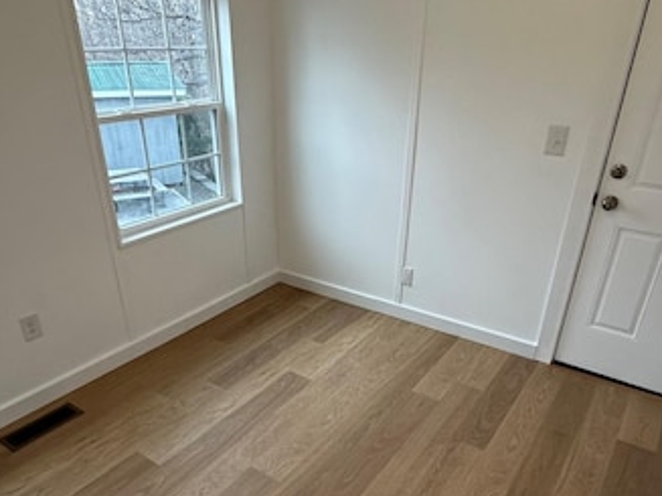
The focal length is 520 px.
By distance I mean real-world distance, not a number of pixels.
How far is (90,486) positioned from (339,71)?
238 centimetres

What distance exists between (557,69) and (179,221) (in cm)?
198

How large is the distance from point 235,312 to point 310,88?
4.58ft

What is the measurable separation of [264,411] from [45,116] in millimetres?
1540

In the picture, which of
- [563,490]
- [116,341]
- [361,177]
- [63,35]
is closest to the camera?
[563,490]

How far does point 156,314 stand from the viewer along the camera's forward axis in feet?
9.35

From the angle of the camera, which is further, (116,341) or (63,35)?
(116,341)

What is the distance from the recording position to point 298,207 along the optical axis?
347cm

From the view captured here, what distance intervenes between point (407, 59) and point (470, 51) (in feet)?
1.07

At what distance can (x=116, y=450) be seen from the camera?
2.07m

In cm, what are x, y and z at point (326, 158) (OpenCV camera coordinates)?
(-3, -50, 324)

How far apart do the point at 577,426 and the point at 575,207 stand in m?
1.00

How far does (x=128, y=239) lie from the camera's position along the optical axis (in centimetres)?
265

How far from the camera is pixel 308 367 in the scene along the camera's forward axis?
268 cm

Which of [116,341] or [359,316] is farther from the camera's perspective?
[359,316]

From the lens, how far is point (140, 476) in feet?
6.36

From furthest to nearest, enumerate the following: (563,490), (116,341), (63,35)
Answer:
(116,341), (63,35), (563,490)

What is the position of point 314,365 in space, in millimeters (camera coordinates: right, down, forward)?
(-87, 635, 2697)

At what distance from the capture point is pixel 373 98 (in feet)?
9.70

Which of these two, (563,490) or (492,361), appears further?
(492,361)

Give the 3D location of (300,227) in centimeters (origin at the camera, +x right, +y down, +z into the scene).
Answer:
(-20, -10, 350)

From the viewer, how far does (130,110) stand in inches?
104

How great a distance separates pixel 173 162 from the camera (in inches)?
115
